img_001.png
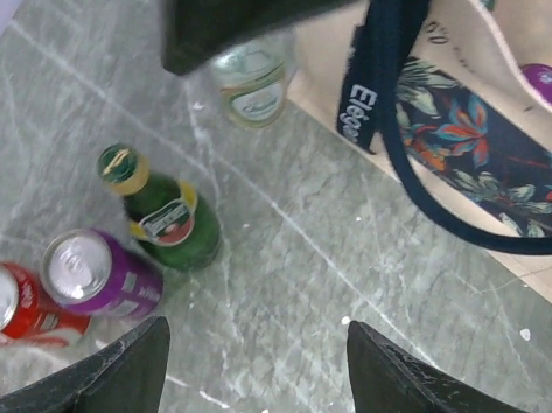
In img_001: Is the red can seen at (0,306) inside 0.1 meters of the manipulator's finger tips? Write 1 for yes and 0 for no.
0
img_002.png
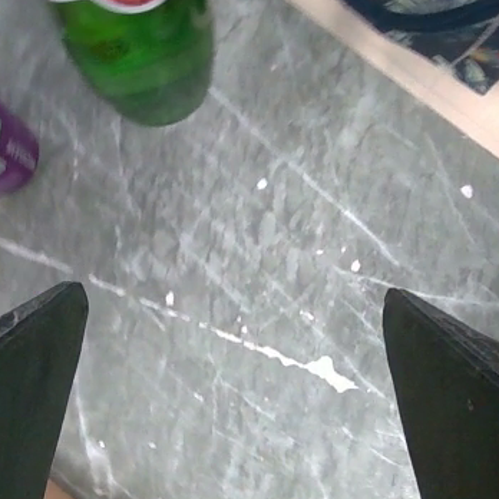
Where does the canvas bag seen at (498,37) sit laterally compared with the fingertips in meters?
Maybe 0.167 meters to the right.
